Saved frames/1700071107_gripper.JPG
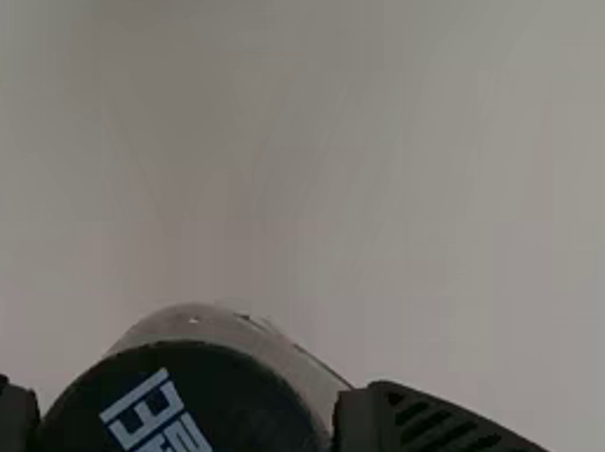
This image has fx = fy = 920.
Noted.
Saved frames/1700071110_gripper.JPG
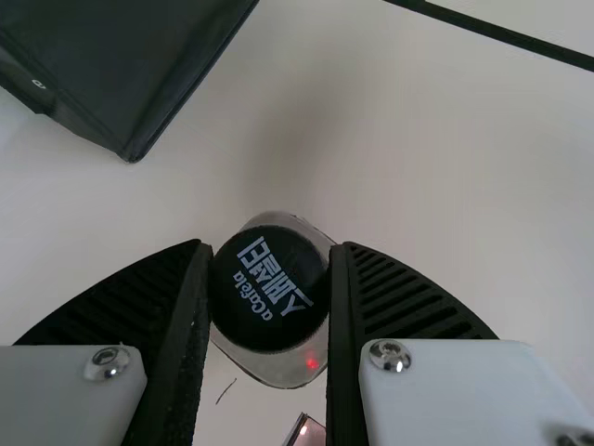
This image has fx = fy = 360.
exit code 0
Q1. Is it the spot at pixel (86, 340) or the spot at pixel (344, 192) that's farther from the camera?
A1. The spot at pixel (344, 192) is further away.

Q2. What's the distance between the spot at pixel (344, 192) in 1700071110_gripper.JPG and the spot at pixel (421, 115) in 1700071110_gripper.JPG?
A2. Around 0.103 m.

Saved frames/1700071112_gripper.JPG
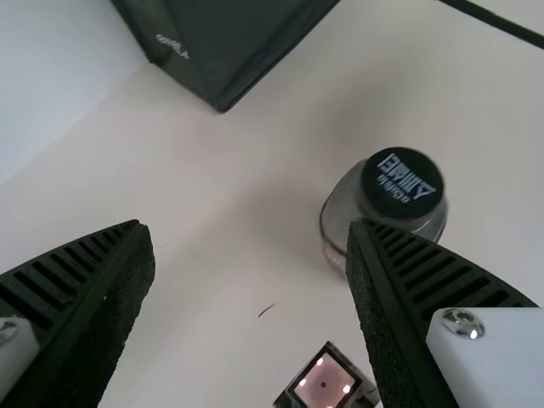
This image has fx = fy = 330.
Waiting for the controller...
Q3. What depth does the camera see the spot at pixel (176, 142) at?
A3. Estimated at 0.364 m.

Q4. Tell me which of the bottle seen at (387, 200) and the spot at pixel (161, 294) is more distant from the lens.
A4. The spot at pixel (161, 294).

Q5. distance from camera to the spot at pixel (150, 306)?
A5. It's about 0.308 m away.

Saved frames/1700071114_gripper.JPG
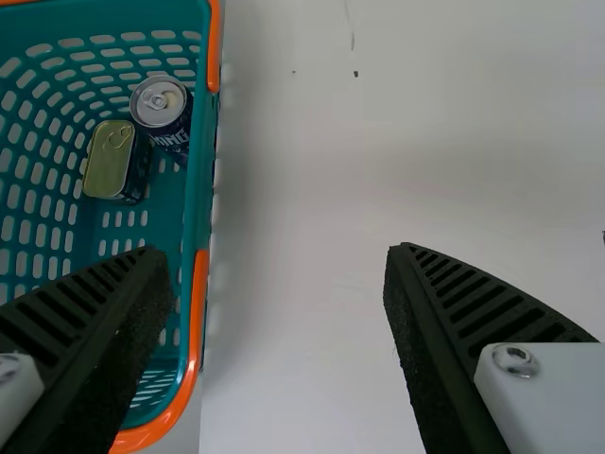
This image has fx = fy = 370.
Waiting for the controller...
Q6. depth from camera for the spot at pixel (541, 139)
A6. It's roughly 0.307 m from the lens.

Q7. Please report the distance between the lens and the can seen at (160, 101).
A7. Maybe 0.336 m.

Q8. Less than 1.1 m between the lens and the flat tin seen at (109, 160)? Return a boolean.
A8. True

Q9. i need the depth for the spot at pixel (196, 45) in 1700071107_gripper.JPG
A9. It's about 0.356 m away.

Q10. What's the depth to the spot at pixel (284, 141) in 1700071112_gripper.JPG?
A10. Maybe 0.350 m.

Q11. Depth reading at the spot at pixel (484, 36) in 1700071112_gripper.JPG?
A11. Looks like 0.364 m.

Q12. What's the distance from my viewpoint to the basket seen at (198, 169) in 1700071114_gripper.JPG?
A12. Roughly 0.259 m from the viewpoint.

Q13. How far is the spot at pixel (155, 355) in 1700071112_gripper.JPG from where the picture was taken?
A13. It's roughly 0.294 m from the lens.

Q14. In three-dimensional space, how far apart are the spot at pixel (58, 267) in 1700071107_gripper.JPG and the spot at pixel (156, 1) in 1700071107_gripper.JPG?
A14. Roughly 0.114 m.

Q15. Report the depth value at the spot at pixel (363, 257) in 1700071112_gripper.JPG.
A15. 0.100 m.

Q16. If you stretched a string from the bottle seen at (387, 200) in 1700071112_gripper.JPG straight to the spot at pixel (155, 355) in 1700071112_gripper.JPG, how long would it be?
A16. 0.253 m

